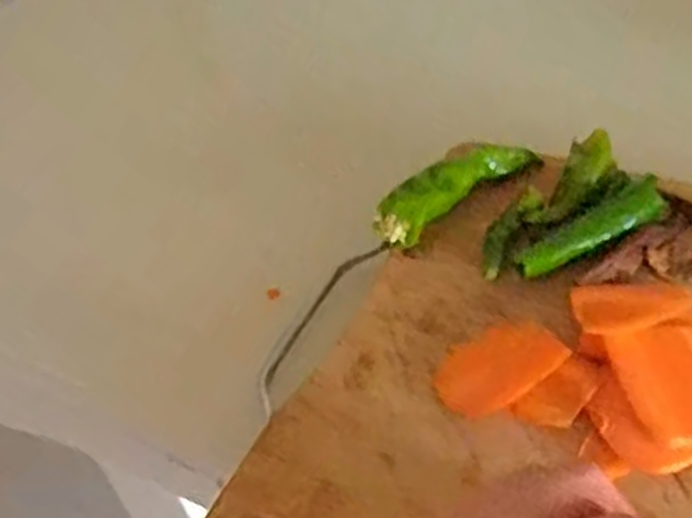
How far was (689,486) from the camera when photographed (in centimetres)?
29.3

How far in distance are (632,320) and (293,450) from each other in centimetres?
13.5

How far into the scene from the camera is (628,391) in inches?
11.97

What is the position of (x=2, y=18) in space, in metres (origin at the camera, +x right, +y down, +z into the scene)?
(-0.238, -0.167, 0.639)

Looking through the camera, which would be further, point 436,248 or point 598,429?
point 436,248

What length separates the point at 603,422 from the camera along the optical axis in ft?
0.999

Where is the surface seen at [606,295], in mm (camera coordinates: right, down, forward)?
(102, 14, 343)

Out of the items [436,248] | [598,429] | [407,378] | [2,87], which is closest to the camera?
[598,429]

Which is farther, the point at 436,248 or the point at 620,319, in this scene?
the point at 436,248

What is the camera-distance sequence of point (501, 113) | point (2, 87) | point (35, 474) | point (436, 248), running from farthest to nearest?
point (35, 474) → point (501, 113) → point (2, 87) → point (436, 248)

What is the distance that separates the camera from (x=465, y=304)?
361mm

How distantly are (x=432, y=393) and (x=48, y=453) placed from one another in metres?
1.220

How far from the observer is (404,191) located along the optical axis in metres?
0.385

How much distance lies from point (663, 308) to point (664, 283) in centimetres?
1.7

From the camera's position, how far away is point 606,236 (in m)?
0.362

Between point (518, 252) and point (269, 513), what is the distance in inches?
5.66

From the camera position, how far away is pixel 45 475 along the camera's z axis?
1.414 m

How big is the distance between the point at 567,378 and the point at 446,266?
0.272 feet

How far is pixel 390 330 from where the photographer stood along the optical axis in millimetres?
356

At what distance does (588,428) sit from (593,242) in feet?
0.281

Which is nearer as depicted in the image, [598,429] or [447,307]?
[598,429]

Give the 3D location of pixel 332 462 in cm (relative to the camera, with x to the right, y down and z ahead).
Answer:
(-0.5, 7.3, 31.7)

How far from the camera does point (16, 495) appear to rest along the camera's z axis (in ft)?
4.601
